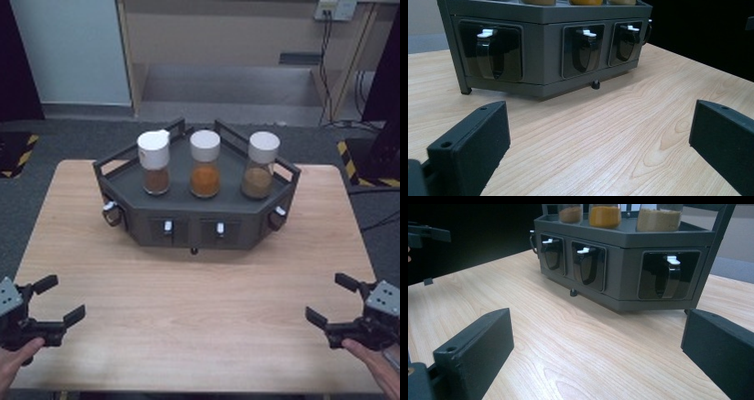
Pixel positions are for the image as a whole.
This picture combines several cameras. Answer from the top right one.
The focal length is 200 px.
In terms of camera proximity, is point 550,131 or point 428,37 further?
point 428,37

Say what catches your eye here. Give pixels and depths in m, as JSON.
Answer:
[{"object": "rack", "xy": [543, 45], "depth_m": 0.273}]

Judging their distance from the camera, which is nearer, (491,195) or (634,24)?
(491,195)

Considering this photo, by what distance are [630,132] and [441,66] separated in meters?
0.399

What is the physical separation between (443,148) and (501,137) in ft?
0.100

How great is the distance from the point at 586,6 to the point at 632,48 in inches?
5.39

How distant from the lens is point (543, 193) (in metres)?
0.201

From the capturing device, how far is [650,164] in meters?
0.256

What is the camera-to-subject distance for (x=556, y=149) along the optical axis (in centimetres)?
25.6

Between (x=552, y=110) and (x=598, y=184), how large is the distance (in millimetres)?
148

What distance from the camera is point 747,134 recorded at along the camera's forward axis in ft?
0.254

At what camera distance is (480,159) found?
71 millimetres

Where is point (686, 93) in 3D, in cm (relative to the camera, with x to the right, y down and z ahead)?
(24.0, -0.9, 45.4)

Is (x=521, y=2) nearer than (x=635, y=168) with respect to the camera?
No

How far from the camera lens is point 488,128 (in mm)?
76

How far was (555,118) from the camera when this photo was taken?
0.311 meters

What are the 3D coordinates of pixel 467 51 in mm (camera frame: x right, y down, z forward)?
(-161, -65, 276)

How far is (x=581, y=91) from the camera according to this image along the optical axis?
1.309 feet
